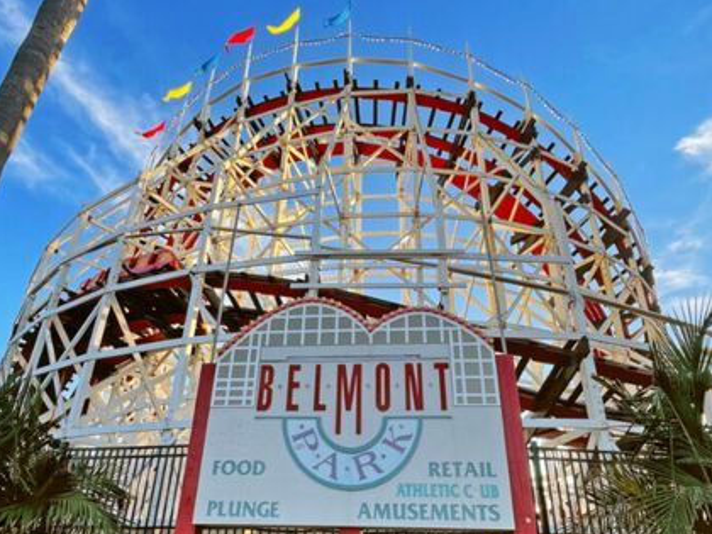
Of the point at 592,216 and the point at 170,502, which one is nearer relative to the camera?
the point at 170,502

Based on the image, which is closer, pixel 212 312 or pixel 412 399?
pixel 412 399

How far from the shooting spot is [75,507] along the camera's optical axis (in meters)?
4.58

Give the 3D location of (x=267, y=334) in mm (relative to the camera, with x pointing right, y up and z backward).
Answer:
(-880, -685, -5278)

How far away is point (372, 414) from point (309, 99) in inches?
501

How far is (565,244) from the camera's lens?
11992 millimetres

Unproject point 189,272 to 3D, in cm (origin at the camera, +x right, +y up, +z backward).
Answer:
(-318, -13, -1029)

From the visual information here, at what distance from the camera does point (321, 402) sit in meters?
4.82

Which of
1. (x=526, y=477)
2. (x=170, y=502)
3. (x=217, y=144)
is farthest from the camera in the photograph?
(x=217, y=144)

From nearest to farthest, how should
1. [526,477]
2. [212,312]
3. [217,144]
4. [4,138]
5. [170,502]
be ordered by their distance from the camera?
1. [526,477]
2. [4,138]
3. [170,502]
4. [212,312]
5. [217,144]

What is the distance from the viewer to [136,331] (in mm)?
14569

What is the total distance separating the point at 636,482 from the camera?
4.42m

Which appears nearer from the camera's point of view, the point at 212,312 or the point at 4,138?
the point at 4,138

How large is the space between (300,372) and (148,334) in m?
11.0

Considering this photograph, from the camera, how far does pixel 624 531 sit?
4.91 metres

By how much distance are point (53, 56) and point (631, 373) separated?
37.4 feet

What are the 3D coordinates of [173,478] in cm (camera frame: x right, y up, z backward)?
(-245, -286, -699)

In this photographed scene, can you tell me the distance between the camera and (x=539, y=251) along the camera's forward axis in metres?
16.8

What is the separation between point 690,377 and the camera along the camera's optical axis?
4.50m

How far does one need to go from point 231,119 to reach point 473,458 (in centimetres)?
1330

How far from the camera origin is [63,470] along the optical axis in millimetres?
4928

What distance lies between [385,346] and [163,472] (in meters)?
4.15

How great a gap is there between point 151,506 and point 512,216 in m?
12.6
